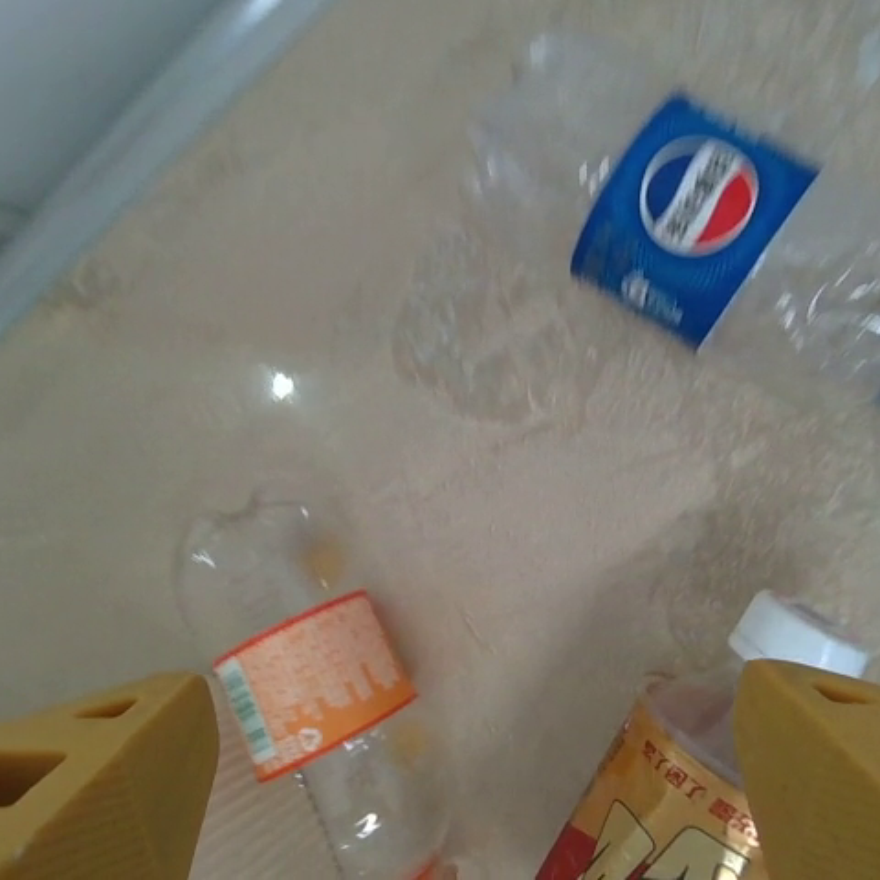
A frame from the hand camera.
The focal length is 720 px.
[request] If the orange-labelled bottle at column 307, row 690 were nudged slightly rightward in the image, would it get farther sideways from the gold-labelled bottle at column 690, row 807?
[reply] no
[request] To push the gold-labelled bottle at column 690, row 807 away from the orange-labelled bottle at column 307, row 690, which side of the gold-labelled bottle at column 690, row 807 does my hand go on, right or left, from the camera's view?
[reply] left
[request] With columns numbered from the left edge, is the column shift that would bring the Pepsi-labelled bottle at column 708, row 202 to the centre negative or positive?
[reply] negative
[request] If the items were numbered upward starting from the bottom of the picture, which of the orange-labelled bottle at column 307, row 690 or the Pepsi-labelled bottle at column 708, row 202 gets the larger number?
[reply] the Pepsi-labelled bottle
